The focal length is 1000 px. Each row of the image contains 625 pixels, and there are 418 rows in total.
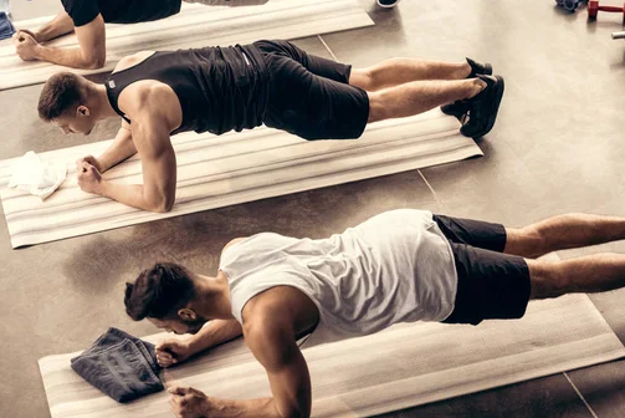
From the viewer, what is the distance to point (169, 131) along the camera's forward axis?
163 inches

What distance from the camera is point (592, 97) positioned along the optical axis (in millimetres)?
4905

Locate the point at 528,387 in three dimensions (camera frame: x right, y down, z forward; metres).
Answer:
(0.76, 0.63, 3.51)

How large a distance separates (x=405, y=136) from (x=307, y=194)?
61cm

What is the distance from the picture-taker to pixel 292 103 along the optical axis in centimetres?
427

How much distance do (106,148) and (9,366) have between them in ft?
4.47

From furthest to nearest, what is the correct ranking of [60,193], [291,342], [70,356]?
1. [60,193]
2. [70,356]
3. [291,342]

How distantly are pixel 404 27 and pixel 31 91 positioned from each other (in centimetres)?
204

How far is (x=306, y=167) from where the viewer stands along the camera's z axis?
15.1ft

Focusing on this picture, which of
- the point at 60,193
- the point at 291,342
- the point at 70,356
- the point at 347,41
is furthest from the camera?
the point at 347,41

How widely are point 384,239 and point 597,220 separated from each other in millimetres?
894

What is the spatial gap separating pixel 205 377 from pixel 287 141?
150 cm

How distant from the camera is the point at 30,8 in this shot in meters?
6.00

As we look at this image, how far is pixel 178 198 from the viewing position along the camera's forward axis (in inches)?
177

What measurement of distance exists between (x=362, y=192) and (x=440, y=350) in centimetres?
103

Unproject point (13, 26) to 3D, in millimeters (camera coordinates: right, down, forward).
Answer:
(-1715, -1043, 5771)

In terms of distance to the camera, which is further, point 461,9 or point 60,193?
point 461,9

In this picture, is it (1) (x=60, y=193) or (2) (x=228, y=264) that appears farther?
(1) (x=60, y=193)

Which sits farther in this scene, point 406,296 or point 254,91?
point 254,91

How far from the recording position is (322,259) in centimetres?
328

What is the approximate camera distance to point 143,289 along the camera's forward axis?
3.11m

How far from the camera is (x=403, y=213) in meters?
3.45

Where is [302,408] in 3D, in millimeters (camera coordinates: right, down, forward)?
(-32, 647, 3254)
